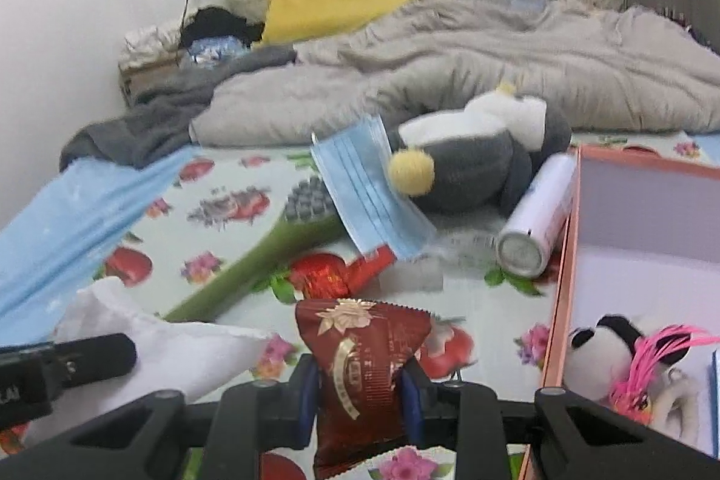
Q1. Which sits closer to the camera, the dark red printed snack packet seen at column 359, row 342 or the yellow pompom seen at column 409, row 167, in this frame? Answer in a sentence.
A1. The dark red printed snack packet is closer to the camera.

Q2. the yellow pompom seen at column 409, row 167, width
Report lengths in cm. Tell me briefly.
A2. Roughly 5.0 cm.

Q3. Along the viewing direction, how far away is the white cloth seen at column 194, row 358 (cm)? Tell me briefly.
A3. Roughly 18.5 cm.

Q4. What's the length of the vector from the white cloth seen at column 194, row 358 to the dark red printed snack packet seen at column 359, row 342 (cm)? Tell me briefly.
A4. About 8.2 cm apart.

